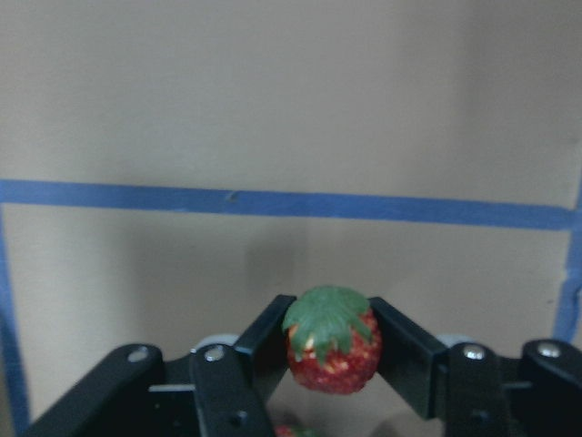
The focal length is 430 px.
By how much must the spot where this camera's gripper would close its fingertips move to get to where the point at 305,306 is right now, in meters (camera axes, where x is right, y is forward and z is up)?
(-0.009, -0.027, 0.011)

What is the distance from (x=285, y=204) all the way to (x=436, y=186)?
5.8 centimetres

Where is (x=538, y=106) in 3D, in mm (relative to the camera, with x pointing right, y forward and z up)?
(87, 153, 40)

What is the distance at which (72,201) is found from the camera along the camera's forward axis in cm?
16.8

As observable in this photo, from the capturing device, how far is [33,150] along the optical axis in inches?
6.45

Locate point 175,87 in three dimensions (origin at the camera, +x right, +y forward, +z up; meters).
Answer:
(-0.045, 0.156, 0.047)

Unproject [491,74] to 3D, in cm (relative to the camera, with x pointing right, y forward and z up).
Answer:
(6.9, 15.1, 5.1)

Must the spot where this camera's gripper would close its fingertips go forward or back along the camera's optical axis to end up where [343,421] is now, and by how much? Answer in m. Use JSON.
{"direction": "forward", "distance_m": 0.029}

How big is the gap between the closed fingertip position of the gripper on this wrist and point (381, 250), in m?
0.034

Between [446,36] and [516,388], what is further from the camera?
[446,36]

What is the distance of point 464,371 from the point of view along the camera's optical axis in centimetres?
9.6

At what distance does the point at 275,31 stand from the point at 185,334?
0.126 meters

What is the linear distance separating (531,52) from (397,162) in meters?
0.059

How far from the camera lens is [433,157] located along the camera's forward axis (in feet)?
0.520

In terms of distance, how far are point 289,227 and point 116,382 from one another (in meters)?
0.088

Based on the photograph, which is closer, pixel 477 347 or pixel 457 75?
pixel 477 347

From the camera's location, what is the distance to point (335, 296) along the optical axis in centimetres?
13.4

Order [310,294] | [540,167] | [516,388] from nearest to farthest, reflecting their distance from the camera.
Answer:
[516,388] → [310,294] → [540,167]

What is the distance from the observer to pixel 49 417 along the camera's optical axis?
0.281 feet

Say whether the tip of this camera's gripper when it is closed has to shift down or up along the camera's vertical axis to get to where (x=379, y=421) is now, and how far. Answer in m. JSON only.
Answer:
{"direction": "down", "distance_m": 0.051}

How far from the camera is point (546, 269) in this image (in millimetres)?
168

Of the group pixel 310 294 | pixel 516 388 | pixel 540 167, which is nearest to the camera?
pixel 516 388

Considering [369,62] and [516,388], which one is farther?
[369,62]

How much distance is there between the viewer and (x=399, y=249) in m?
0.168

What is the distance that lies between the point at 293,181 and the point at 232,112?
0.034 meters

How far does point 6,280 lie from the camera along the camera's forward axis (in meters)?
0.178

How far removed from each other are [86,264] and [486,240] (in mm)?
161
